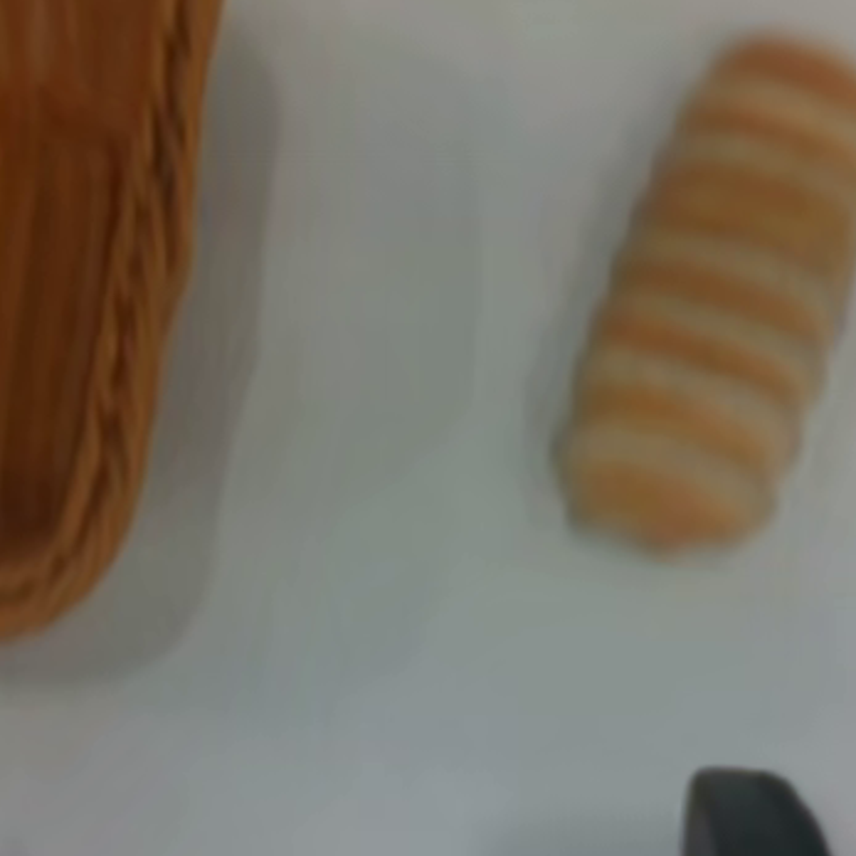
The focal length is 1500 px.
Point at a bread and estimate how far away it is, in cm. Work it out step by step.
Location: (701, 371)
Endpoints: (641, 542), (819, 47)
Apparent size = √((819 - 641)² + (542 - 47)²) = 526 px
True size ≈ 14.7 cm
Distance = focal length · true size / apparent size = 1500 · 14.7 / 526 = 41.9 cm
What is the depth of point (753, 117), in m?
0.413
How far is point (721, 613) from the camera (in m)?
0.421
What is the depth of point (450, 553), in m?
0.428
